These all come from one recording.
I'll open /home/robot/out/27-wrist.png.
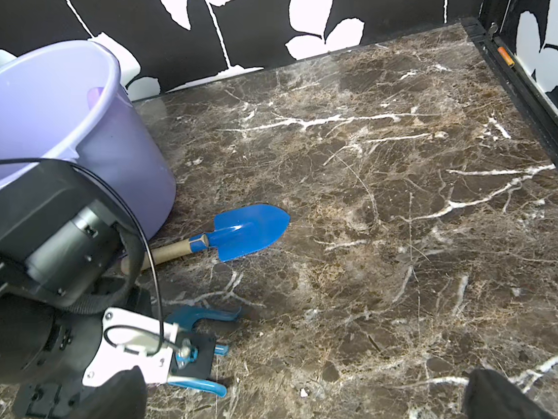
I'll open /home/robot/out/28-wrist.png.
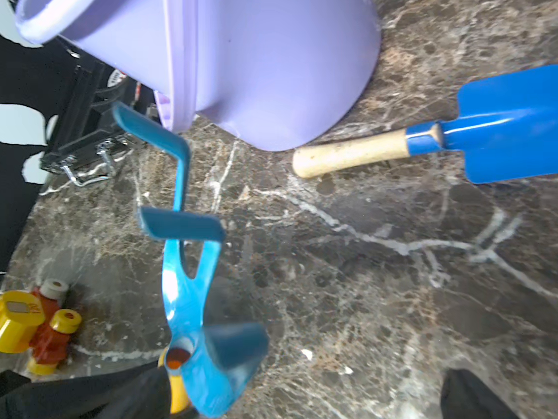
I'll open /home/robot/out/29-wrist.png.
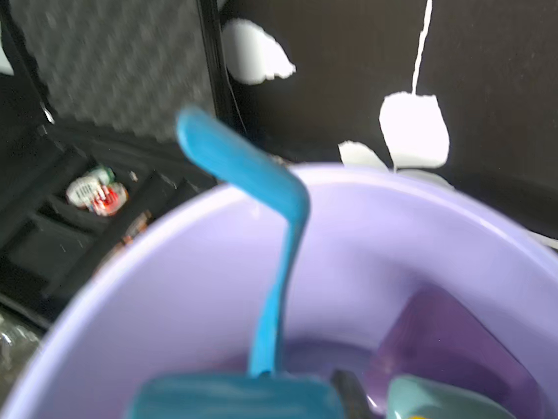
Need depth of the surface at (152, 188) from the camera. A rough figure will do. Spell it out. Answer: forty-one centimetres
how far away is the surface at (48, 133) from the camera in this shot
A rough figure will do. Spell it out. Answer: forty-eight centimetres
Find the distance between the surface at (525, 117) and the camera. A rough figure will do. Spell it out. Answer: twenty-six centimetres
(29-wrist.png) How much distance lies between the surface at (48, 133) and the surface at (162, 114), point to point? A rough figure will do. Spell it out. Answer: twenty centimetres
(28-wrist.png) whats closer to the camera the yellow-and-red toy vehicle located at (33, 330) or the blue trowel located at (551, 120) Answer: the blue trowel
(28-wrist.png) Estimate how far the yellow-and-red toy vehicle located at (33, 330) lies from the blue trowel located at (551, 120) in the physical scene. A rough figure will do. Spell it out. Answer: forty-nine centimetres
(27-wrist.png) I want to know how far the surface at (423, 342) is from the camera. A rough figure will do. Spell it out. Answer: thirty-one centimetres
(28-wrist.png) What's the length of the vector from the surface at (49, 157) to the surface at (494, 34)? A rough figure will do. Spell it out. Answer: fifty-nine centimetres
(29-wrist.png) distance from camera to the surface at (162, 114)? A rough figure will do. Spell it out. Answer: thirty-nine centimetres
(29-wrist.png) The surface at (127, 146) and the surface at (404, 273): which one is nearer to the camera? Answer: the surface at (404, 273)
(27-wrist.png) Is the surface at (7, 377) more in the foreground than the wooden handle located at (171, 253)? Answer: yep
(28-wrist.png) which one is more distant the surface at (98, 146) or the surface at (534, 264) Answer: the surface at (98, 146)
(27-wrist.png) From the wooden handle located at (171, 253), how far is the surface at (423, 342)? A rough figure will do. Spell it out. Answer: twenty-nine centimetres
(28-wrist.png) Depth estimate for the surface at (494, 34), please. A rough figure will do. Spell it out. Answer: twenty-one centimetres
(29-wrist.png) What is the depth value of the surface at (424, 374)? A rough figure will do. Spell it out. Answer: sixteen centimetres
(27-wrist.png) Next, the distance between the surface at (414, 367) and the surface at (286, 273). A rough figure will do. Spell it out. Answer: sixteen centimetres
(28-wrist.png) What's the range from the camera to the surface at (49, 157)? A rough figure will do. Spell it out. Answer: fifty-three centimetres
